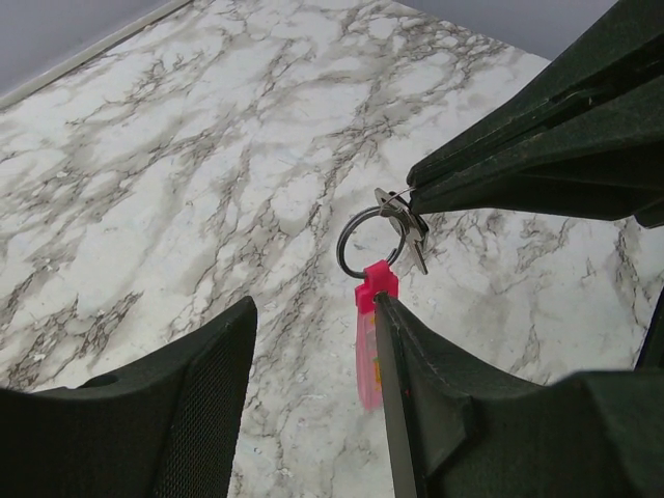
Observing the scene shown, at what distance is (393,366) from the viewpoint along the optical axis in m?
0.105

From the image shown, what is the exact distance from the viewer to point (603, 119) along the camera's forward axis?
103 mm

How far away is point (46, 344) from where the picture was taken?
0.336 metres

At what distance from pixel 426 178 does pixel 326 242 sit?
25.8cm

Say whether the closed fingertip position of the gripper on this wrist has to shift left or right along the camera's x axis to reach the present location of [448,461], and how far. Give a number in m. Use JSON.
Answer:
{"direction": "right", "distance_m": 0.024}

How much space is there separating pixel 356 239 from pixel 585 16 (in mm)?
436

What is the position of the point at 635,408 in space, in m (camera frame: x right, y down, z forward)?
(0.024, 0.012, 0.032)

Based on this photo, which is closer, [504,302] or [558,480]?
[558,480]

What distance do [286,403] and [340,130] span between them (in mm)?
305

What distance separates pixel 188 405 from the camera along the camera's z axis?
76 millimetres

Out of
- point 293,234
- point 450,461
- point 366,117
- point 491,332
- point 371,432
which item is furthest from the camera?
point 366,117

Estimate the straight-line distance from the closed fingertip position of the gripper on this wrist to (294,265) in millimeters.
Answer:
230

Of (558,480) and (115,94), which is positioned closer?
(558,480)

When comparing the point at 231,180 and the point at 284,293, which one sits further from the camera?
the point at 231,180

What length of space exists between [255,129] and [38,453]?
1.517 feet

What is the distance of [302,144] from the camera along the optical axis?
457 millimetres

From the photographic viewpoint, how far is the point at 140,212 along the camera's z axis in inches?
16.06

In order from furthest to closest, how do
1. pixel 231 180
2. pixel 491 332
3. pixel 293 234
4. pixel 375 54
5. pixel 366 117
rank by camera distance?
pixel 375 54 > pixel 366 117 > pixel 231 180 > pixel 293 234 > pixel 491 332

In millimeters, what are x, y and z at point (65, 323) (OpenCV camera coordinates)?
(-232, 59, 346)

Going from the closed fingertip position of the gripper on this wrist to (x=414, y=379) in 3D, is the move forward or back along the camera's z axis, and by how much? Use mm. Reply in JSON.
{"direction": "back", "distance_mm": 67}

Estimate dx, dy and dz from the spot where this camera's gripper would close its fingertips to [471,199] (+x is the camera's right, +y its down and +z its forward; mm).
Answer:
(53, -37, -11)

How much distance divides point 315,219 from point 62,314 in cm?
24.0

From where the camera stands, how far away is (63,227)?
1.304 feet

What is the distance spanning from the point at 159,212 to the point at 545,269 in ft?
1.240

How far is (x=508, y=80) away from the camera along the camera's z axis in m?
0.519

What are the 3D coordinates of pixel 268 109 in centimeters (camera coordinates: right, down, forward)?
(-8.1, -17.5, 48.8)

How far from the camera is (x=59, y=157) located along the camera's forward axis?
447 millimetres
